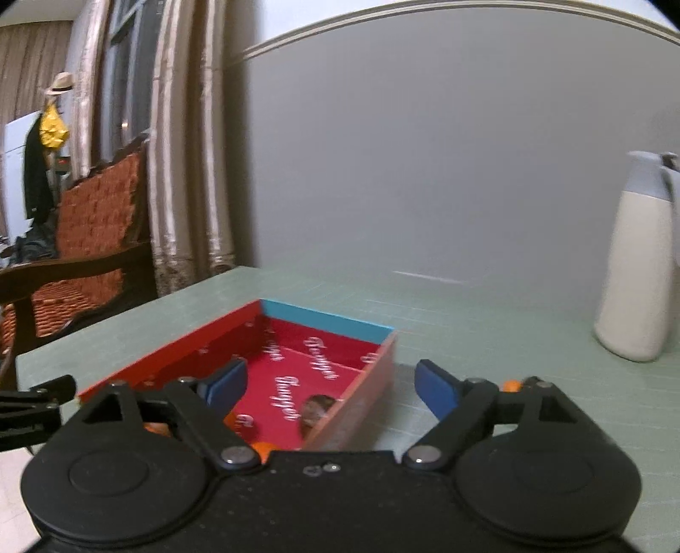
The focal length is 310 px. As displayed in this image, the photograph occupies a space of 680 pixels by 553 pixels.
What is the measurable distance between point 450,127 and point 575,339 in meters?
0.375

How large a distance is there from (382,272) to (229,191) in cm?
43.7

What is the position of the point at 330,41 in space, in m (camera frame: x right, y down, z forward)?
(-0.001, -0.501, 0.496)

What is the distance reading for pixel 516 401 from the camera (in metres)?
0.076

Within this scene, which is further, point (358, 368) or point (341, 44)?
point (341, 44)

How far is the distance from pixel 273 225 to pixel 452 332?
0.470m

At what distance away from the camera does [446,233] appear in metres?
0.498

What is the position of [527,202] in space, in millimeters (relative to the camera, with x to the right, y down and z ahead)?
(303, -134, 408)

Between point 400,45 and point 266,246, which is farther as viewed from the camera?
point 266,246

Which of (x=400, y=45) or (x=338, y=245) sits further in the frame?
(x=338, y=245)

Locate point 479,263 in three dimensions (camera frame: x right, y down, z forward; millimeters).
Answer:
(244, -42, 479)

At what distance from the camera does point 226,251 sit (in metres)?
0.728

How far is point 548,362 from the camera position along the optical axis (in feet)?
0.993

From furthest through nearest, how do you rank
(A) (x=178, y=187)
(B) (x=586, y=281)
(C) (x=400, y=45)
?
(A) (x=178, y=187)
(C) (x=400, y=45)
(B) (x=586, y=281)

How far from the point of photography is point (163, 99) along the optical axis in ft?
1.880

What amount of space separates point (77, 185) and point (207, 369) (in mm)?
1746

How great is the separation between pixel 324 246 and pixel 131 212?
578mm

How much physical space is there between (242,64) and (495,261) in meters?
0.731

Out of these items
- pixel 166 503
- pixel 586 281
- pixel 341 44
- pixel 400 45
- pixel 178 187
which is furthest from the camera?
pixel 178 187

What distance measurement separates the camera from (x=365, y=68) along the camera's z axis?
18.96 inches

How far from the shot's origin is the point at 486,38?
0.349 metres

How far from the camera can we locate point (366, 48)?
46.6cm

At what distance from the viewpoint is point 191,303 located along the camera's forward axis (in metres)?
0.498
